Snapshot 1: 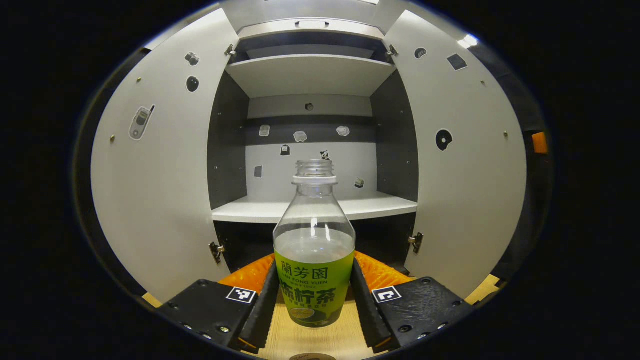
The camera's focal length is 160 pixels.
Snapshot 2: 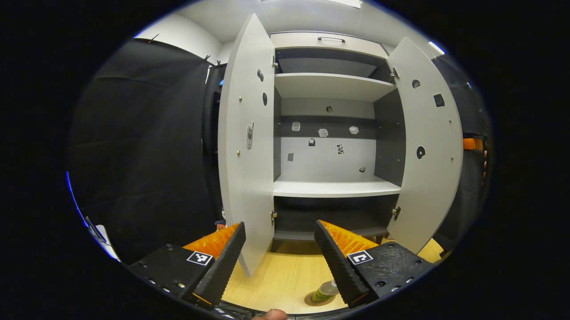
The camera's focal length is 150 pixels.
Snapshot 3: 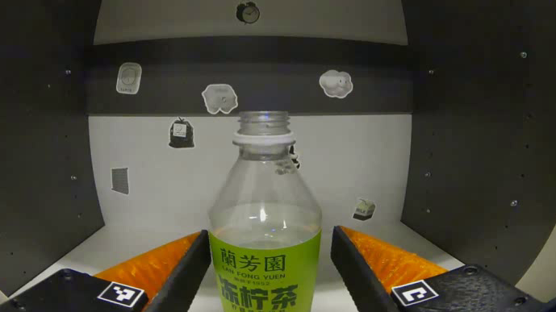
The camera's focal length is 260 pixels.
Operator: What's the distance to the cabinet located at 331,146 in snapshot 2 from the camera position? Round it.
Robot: Looks like 67 cm.
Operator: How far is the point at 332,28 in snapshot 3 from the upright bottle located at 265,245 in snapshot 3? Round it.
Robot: Around 33 cm.
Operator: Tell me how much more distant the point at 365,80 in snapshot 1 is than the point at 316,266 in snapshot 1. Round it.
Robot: By about 34 cm.
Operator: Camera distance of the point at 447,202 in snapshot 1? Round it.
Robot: It's 22 cm away.
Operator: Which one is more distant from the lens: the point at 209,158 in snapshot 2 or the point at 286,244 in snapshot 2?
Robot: The point at 209,158 in snapshot 2 is more distant.
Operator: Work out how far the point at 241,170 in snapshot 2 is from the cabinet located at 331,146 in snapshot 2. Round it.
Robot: About 56 cm, straight-line.
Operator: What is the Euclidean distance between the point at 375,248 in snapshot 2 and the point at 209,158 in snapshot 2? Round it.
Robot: I get 105 cm.
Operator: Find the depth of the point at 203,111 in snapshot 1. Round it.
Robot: 23 cm, roughly.
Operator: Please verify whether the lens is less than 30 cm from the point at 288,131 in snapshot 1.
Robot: no
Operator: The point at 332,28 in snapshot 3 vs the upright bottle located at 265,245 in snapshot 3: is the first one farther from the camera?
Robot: yes
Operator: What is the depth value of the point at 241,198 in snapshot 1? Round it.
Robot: Looks like 49 cm.
